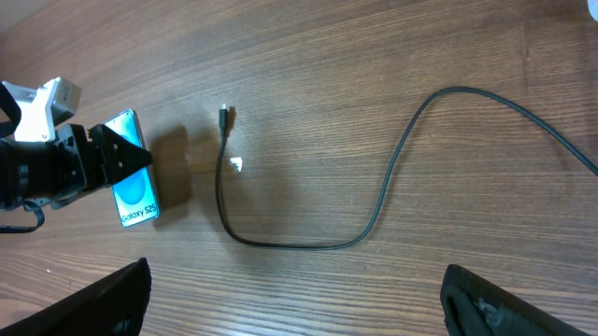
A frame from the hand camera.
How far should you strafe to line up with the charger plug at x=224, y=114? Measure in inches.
Left 3.6 inches
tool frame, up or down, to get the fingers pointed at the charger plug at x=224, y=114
Down
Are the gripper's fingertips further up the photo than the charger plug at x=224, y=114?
No
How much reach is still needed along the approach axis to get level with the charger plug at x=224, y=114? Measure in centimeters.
30.4 centimeters
